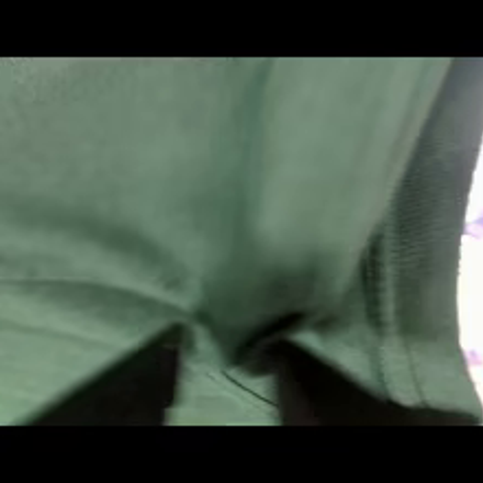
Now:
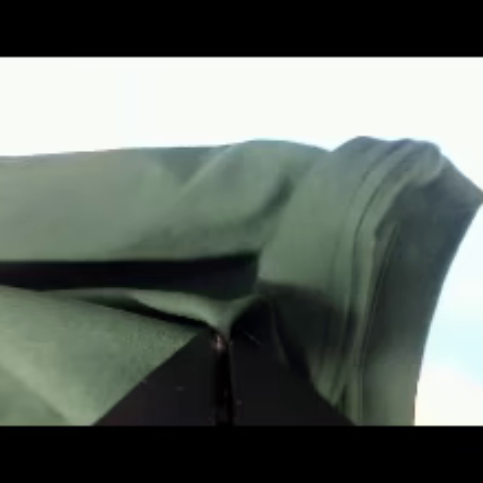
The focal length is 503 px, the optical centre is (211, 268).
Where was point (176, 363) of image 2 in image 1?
on the gripper
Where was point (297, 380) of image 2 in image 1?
on the gripper
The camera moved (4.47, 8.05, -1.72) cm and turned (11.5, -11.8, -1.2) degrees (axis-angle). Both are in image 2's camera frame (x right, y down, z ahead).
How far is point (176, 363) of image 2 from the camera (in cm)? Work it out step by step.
Same point in image 1: it moves with the camera, so can't triangulate
Depth ≈ 15.1 cm
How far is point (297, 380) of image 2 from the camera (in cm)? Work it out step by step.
Same point in image 1: it moves with the camera, so can't triangulate
Depth ≈ 14.3 cm
